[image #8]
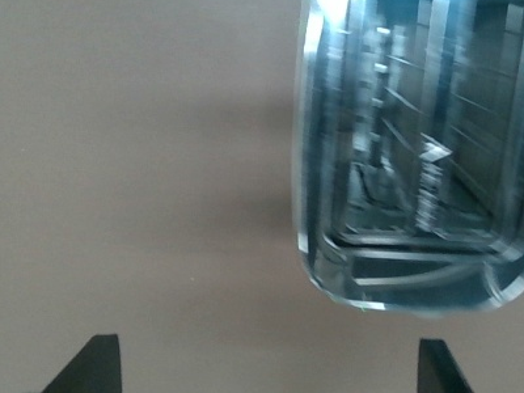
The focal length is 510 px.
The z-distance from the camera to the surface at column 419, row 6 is 26.4 cm.
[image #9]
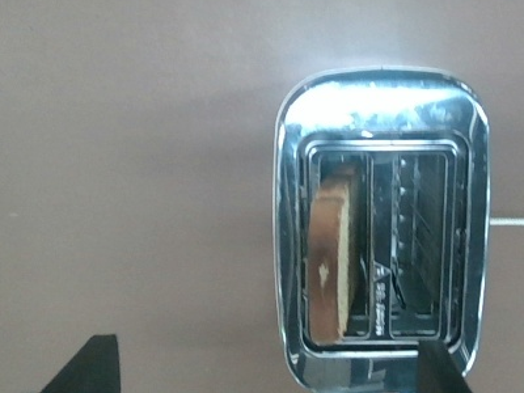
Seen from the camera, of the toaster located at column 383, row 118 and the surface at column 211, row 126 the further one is the surface at column 211, row 126.
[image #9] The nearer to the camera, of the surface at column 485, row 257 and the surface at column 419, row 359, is the surface at column 419, row 359.
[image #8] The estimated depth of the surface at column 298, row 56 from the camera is 44.4 cm.
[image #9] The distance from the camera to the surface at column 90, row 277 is 59.3 cm.
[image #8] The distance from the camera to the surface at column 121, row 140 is 48.4 cm.
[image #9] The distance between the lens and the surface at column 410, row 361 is 38.3 cm.
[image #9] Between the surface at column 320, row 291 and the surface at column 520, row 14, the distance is 36.5 cm.
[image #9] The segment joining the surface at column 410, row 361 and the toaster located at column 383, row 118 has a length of 18.7 cm.
